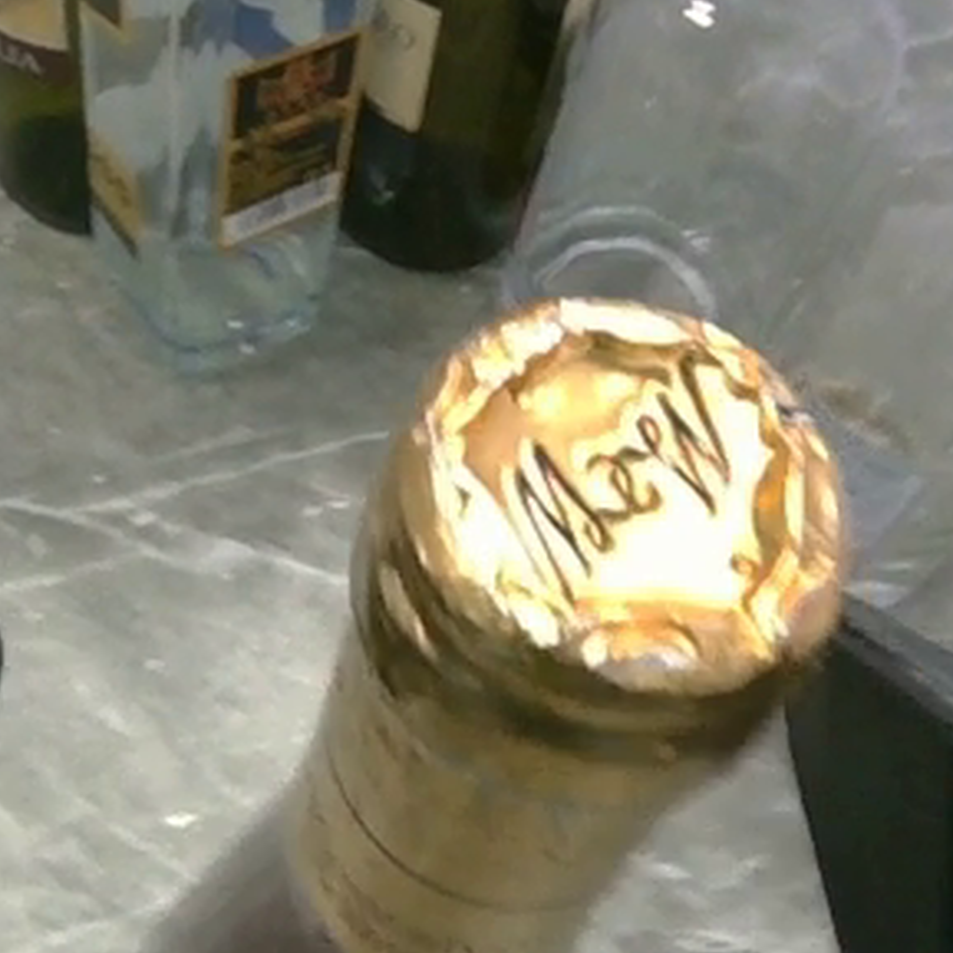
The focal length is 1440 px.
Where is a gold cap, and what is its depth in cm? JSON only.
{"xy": [605, 522], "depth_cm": 8.1}
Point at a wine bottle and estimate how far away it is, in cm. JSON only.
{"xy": [11, 1], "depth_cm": 41.3}
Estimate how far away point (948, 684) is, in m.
0.110
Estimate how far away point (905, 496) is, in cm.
39.8
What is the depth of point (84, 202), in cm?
48.5
